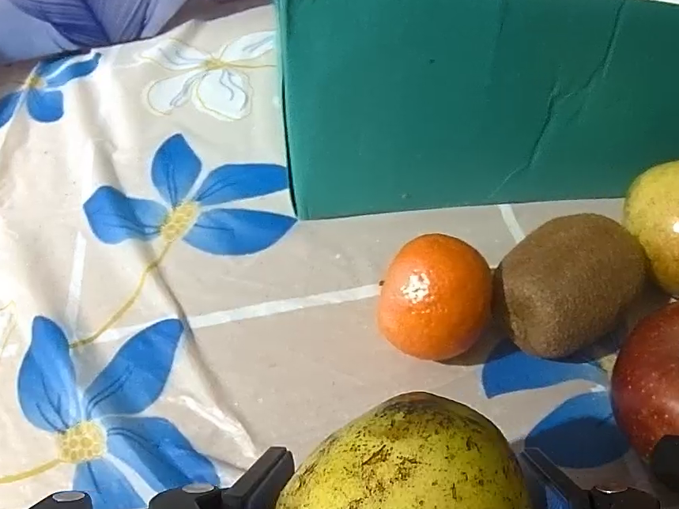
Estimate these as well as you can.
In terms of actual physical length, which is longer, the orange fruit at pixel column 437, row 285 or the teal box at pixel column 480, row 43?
The teal box
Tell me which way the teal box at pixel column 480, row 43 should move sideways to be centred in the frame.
Left
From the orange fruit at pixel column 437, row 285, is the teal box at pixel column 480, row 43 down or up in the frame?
Up
